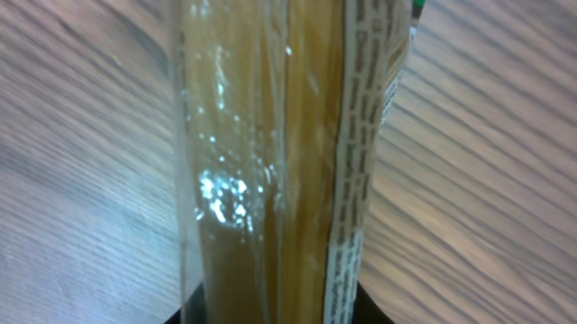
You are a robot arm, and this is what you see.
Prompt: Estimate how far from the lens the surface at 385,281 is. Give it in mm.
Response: around 139 mm

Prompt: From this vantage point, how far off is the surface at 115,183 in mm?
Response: around 116 mm

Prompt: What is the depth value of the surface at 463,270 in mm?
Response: around 140 mm

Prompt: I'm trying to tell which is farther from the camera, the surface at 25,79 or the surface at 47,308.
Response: the surface at 47,308

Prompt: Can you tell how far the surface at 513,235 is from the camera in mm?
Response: around 136 mm

